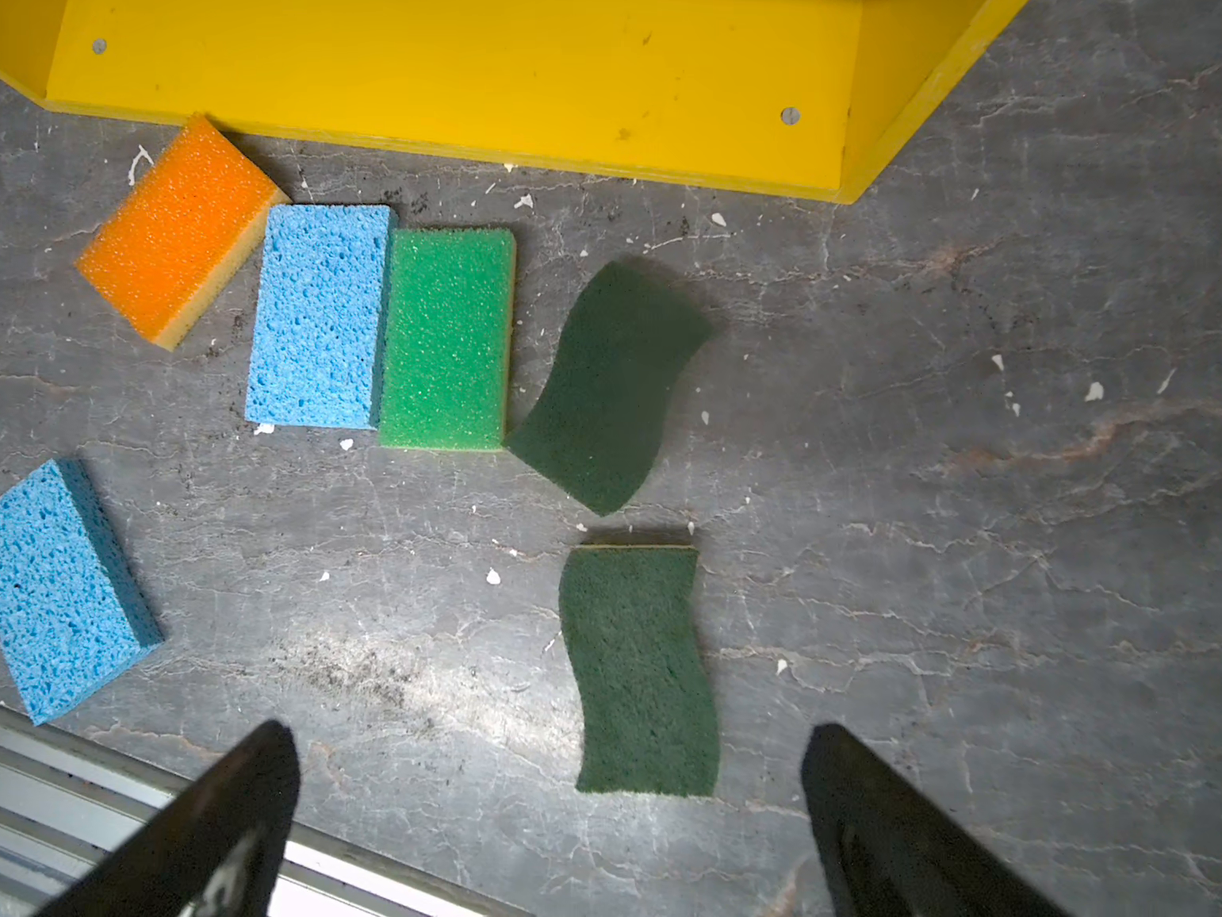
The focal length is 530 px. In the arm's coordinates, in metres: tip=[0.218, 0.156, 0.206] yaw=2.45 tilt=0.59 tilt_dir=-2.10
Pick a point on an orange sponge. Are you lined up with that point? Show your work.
Orange sponge: pixel (179, 228)
Going straight down, the gripper lands at: (586, 591)
Error right in the image ≈ -0.236 m
Error up in the image ≈ 0.193 m
Image right, in the arm's axes = (cos(yaw), sin(yaw)) = (cos(2.45), sin(2.45)) = (-0.770, 0.638)
Image up, in the arm's axes = (-sin(yaw), cos(yaw)) = (-0.638, -0.770)
Move = error right * image right + error up * image up = -0.236 * (-0.770, 0.638) + 0.193 * (-0.638, -0.770) = (0.059, -0.299) m
New position = tip + move = (0.218, 0.156) + (0.059, -0.299) = (0.277, -0.143) m
Length of the move = sqrt(0.059^2 + (-0.299)^2) = 0.305 m
Lined up (within 0.02 m)? 0.305 >= 0.02, so no
